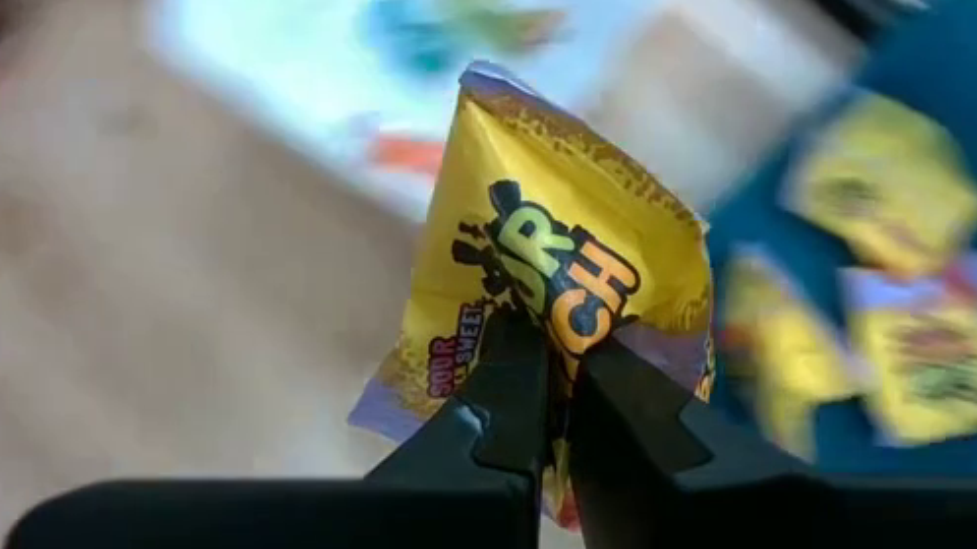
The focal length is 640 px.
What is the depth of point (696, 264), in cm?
10.2
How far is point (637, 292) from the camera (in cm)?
9.7
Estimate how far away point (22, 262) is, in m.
0.268
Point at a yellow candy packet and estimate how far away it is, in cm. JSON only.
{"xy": [565, 241], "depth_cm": 9.5}
